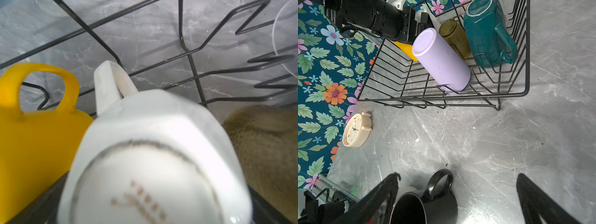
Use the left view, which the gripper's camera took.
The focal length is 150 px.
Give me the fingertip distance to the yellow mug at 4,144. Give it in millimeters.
81 mm
